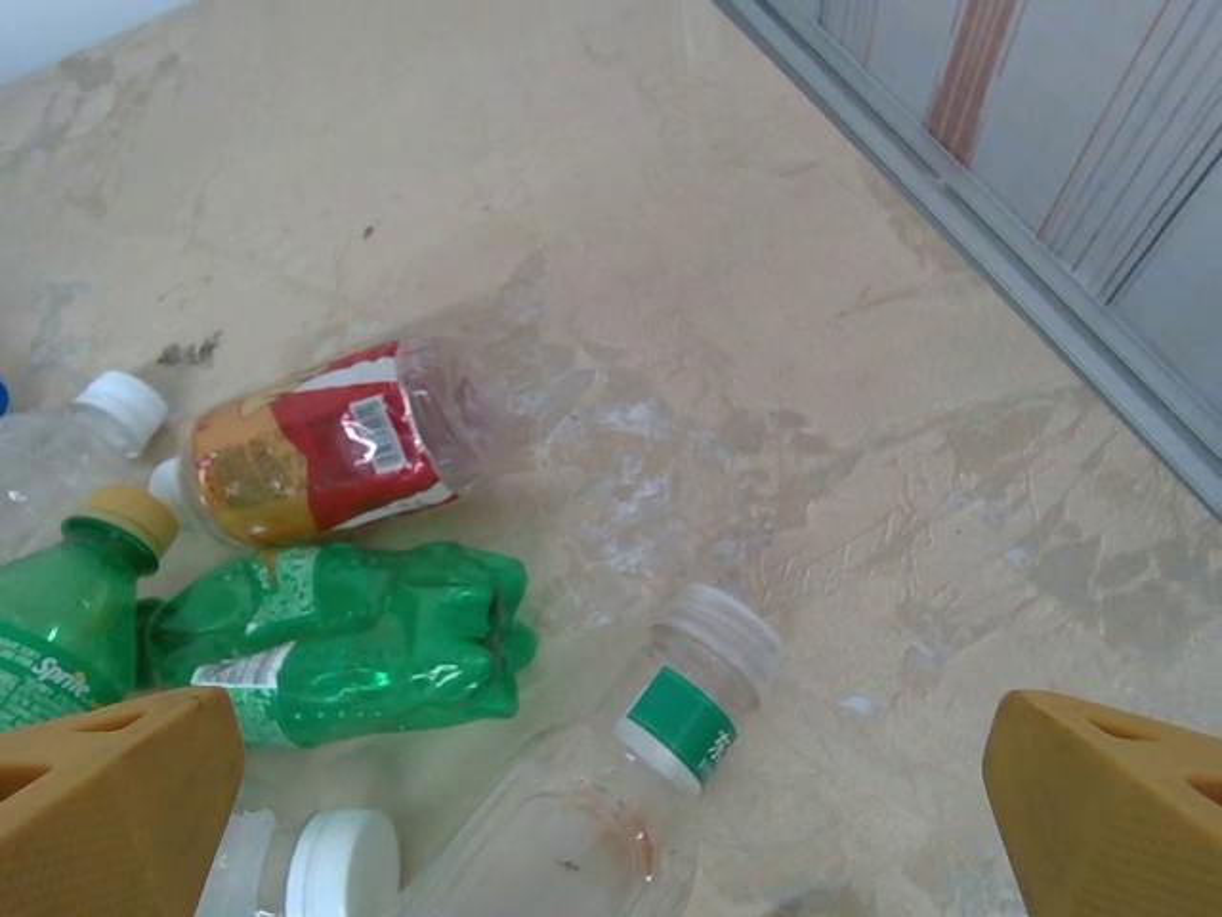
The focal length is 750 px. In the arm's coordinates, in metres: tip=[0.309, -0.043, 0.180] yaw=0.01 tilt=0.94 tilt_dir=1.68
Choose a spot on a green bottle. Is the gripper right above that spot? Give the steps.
Green bottle: pixel (337, 640)
Going straight down, the gripper lands at: (677, 784)
Error right in the picture: about -0.104 m
Error up in the picture: about 0.040 m
Picture right, in the arm's axes = (cos(yaw), sin(yaw)) = (cos(0.01), sin(0.01)) = (1.000, 0.010)
Picture up, in the arm's axes = (-sin(yaw), cos(yaw)) = (-0.010, 1.000)
Move = error right * picture right + error up * picture up = -0.104 * (1.000, 0.010) + 0.040 * (-0.010, 1.000) = (-0.104, 0.039) m
Target = tip + move = (0.309, -0.043) + (-0.104, 0.039) = (0.205, -0.004) m
Length of the move = sqrt((-0.104)^2 + 0.039^2) = 0.111 m
Lined up (within 0.02 m)? 0.111 >= 0.02, so no
